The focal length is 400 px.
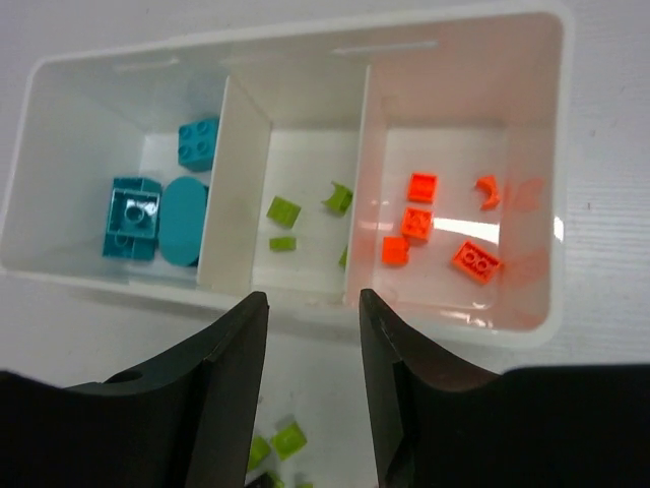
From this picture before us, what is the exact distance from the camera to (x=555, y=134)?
155 mm

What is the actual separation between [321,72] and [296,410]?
0.212 m

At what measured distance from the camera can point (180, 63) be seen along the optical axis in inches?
9.21

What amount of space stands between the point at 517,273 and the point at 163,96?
0.250m

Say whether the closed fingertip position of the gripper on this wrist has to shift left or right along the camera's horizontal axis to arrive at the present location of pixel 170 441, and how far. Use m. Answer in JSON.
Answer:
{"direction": "left", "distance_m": 0.017}

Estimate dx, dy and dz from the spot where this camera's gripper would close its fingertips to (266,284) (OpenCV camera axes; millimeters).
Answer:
(-37, 7, 132)

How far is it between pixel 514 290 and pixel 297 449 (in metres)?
0.166

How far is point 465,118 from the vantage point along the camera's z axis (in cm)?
24.8

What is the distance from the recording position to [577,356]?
0.730 feet

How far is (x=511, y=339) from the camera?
14.9 cm

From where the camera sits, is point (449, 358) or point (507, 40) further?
point (507, 40)

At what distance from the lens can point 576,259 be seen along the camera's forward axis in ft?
0.750

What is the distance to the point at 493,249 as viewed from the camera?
23.9cm

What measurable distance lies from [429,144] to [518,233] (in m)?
0.087

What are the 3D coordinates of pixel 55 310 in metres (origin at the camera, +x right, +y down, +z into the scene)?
(-0.236, 0.055, 0.344)

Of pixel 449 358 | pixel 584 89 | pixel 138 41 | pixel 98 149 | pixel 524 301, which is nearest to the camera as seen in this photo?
pixel 449 358

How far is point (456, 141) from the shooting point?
254 mm

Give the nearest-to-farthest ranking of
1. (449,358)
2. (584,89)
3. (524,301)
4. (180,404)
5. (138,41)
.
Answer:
(180,404), (449,358), (524,301), (584,89), (138,41)

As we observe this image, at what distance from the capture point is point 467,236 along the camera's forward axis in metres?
0.244

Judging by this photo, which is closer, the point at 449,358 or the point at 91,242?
the point at 449,358

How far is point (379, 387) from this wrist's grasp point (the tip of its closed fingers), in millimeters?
64

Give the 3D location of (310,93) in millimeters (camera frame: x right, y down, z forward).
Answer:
(-10, -95, 246)

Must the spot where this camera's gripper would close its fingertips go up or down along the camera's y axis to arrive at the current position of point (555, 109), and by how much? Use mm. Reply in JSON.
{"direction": "up", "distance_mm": 73}

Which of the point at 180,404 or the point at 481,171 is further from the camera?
the point at 481,171

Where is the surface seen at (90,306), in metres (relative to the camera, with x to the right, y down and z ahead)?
(-0.198, 0.050, 0.333)

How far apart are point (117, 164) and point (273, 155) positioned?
0.423 feet

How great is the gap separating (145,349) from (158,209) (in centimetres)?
11.1
